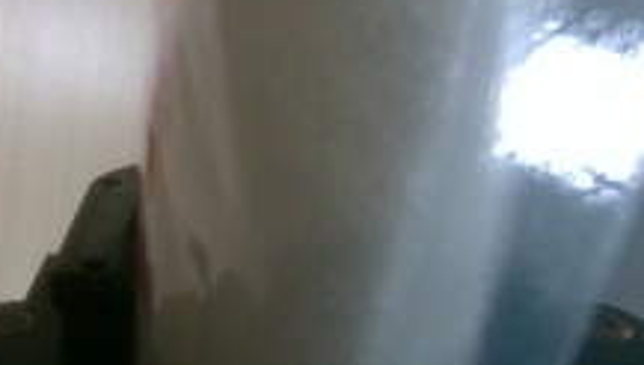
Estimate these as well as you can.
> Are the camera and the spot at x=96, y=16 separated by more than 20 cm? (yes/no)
Yes
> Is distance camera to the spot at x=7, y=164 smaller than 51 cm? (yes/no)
Yes
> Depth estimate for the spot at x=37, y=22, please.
Approximately 26.9 cm
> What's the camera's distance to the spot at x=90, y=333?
Approximately 7.4 cm
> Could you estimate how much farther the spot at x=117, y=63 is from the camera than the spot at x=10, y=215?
Approximately 11.8 cm
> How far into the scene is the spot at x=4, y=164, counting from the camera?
Approximately 25.8 cm
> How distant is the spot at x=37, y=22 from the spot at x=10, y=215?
Approximately 8.8 cm
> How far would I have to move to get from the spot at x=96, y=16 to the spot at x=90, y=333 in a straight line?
Approximately 30.6 cm
